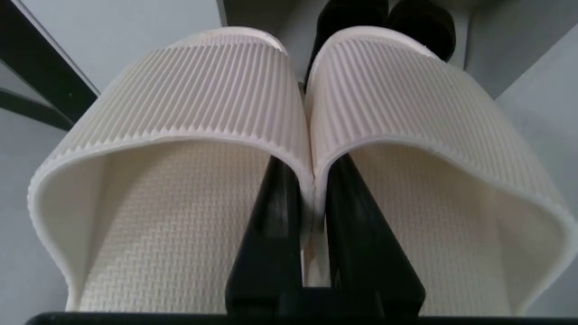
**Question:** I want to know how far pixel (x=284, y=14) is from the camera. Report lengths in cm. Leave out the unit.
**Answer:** 51.0

